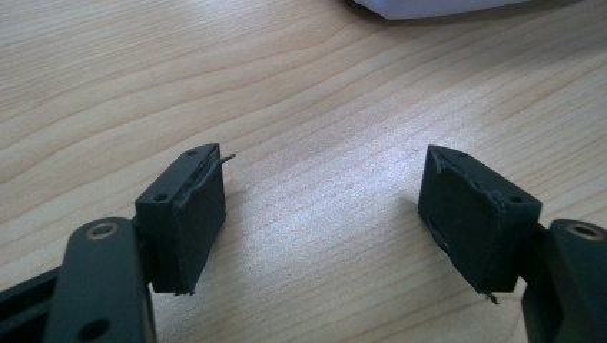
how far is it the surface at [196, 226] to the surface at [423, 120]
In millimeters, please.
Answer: Close to 93 mm.
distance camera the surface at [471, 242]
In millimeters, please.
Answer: About 73 mm from the camera.
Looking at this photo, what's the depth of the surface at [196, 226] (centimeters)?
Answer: Around 7.5 cm.
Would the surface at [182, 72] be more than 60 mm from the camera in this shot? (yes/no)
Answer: Yes.
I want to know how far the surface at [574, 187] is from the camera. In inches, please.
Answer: I'd say 4.4 in.
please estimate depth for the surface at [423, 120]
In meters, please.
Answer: Roughly 0.123 m.
